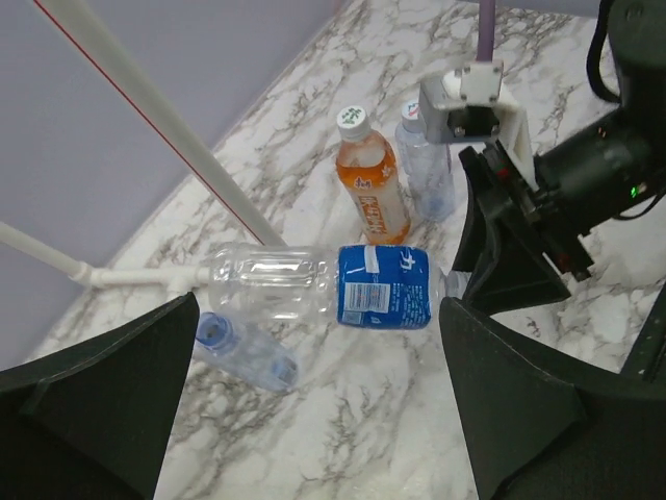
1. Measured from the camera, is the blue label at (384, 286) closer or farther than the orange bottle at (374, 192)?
closer
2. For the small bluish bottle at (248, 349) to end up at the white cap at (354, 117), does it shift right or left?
right
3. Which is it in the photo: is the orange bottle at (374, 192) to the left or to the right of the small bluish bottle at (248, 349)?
right
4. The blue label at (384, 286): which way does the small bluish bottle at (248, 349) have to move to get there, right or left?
right
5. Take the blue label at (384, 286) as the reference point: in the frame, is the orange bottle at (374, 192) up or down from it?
up
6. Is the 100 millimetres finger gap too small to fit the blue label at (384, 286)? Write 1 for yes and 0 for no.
0
